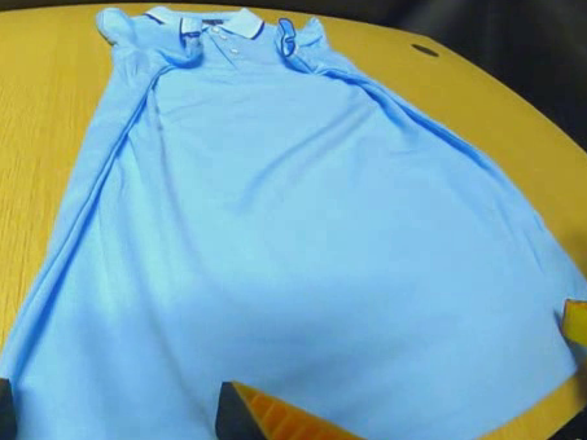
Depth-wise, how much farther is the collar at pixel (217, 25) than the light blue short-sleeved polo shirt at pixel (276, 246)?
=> 10.4 in
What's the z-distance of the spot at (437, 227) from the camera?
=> 10.8 in
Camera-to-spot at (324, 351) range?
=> 7.1 in
